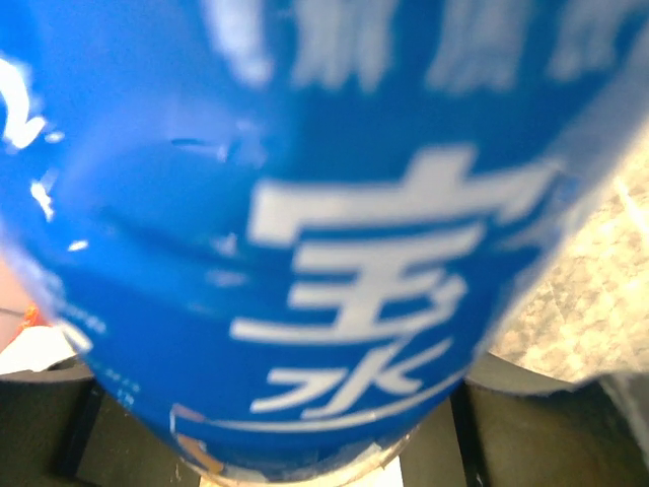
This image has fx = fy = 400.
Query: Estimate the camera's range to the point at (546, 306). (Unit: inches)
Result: ~12.1in
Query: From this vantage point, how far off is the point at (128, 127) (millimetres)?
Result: ~39mm
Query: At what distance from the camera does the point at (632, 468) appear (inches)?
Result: ~1.4in
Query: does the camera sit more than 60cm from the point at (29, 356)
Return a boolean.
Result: false
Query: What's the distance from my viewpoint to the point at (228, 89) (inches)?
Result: ~1.4in
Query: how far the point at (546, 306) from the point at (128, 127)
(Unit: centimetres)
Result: ~33.7cm
